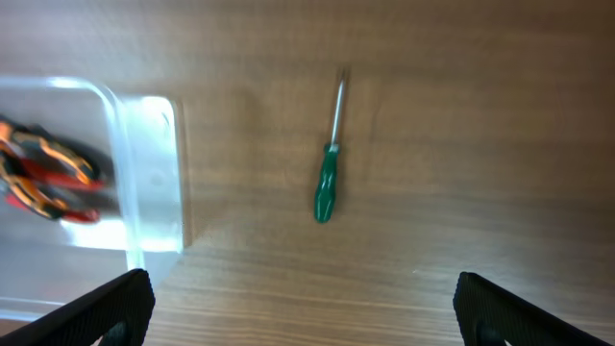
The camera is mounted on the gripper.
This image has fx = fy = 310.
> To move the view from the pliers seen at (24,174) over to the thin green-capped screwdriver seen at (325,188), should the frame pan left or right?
Right.
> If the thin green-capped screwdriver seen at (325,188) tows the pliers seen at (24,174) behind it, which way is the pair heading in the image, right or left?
Right.
